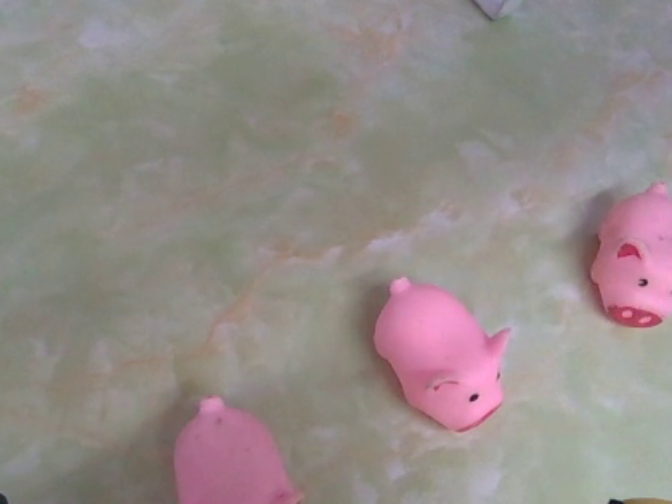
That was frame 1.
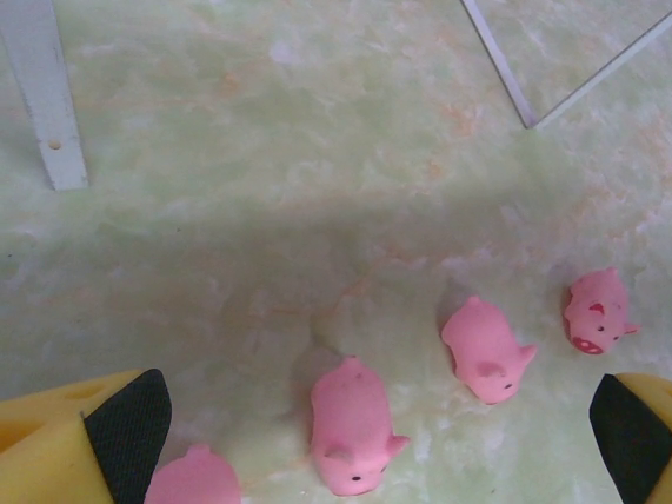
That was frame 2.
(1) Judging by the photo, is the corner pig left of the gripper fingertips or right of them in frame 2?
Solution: right
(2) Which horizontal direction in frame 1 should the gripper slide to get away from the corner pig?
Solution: left
